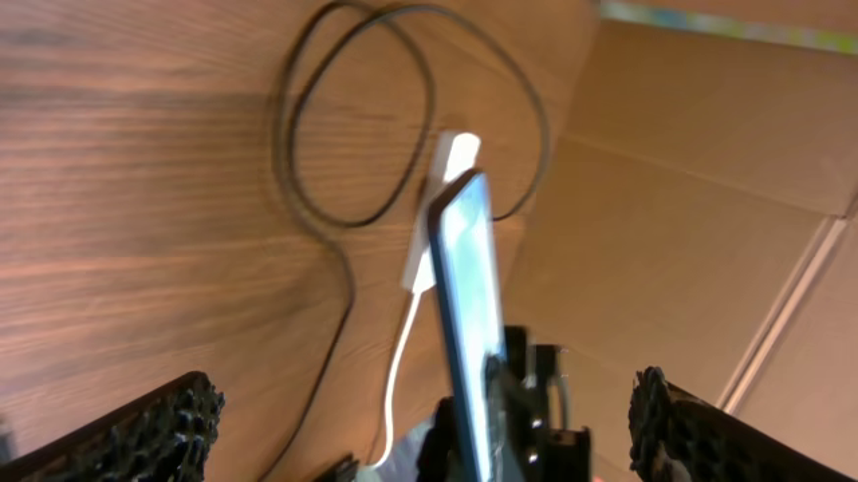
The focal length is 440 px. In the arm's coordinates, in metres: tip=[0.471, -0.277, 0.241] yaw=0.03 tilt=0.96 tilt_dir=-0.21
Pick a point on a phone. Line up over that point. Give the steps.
Phone: at (477, 342)
Going straight down, the gripper lands at: (19, 127)
Offset right in the picture ~ 0.072 m
Offset up in the picture ~ -0.070 m
Picture right, in the arm's axes = (cos(yaw), sin(yaw)) = (cos(0.03), sin(0.03)) = (1.000, 0.030)
Picture up, in the arm's axes = (-sin(yaw), cos(yaw)) = (-0.030, 1.000)
Move = offset right * picture right + offset up * picture up = 0.072 * (1.000, 0.030) + (-0.070) * (-0.030, 1.000) = (0.074, -0.068) m
New position = tip + move = (0.471, -0.277) + (0.074, -0.068) = (0.545, -0.345) m
Length of the move = sqrt(0.074**2 + (-0.068)**2) = 0.100 m
Lined up before moving (within 0.02 m)? 0.100 >= 0.02, so no
